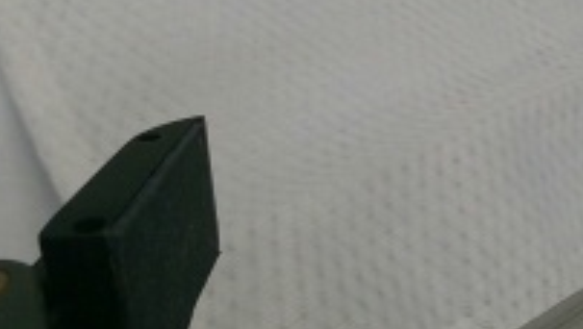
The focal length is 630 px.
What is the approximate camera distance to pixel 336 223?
0.630 ft

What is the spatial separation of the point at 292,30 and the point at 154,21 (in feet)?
0.157

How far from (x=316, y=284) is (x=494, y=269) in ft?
0.190

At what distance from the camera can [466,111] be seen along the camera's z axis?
0.732ft

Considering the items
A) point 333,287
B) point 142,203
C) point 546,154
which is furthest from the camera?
point 546,154

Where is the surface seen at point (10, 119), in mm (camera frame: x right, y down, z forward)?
(-81, -13, 194)

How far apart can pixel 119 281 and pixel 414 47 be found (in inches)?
7.23

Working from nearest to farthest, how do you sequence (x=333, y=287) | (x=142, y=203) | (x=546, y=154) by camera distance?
(x=142, y=203), (x=333, y=287), (x=546, y=154)

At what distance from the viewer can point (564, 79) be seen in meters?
0.238

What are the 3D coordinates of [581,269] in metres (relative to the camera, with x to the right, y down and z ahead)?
(0.095, 0.035, 0.194)

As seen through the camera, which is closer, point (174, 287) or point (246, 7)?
point (174, 287)

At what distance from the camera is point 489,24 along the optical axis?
0.250m

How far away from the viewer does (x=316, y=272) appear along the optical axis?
183 millimetres

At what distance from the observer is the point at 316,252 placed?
0.610 feet

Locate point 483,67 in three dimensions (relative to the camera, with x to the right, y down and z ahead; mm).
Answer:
(74, -37, 236)

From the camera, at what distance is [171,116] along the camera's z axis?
0.203m

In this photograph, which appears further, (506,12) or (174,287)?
(506,12)

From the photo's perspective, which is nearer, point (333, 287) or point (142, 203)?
point (142, 203)

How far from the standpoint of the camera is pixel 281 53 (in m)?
0.225

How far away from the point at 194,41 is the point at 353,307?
10.6 centimetres

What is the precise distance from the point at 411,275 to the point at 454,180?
39 mm

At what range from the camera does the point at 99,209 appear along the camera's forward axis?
0.080 metres

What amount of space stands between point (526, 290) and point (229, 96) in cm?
11.4
